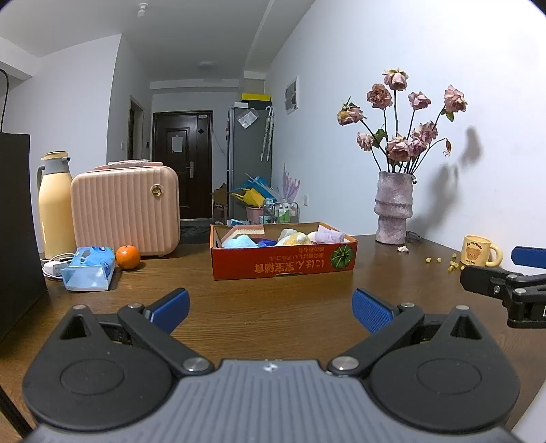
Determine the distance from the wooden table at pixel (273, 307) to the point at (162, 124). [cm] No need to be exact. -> 493 centimeters
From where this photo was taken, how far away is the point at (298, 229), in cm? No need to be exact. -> 77 centimeters
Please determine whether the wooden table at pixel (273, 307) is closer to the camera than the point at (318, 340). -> no
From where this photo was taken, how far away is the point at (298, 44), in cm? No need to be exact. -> 208 centimeters
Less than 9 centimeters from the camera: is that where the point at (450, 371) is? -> yes
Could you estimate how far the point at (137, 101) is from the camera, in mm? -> 3233 millimeters
